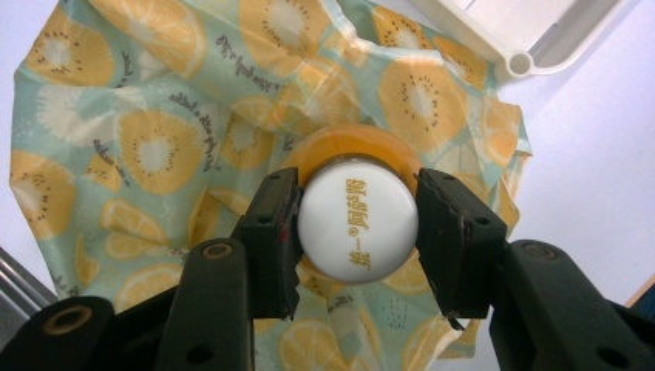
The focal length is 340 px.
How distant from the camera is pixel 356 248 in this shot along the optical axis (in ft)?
0.303

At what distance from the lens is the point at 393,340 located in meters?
0.188

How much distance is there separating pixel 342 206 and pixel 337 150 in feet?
0.092

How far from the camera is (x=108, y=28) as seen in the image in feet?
0.505

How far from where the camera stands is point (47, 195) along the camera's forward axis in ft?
0.564

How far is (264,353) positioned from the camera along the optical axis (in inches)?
6.87

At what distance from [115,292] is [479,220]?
192 millimetres

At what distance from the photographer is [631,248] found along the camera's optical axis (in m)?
0.243

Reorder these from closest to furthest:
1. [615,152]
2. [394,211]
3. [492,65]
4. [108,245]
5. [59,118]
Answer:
[394,211]
[59,118]
[108,245]
[492,65]
[615,152]

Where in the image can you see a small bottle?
[351, 152]

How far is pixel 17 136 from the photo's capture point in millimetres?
160

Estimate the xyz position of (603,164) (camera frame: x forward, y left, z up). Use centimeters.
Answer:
(24.0, -19.9, 1.5)

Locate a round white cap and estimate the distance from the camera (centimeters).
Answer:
(357, 223), 9.2 centimeters

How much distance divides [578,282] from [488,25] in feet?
0.743

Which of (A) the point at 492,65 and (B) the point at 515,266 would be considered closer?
(B) the point at 515,266

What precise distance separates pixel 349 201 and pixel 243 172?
5.99 inches

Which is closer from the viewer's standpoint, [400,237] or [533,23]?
[400,237]

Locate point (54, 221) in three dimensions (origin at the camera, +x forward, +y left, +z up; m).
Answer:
(0.175, 0.143, -0.019)

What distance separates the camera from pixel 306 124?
0.173 metres
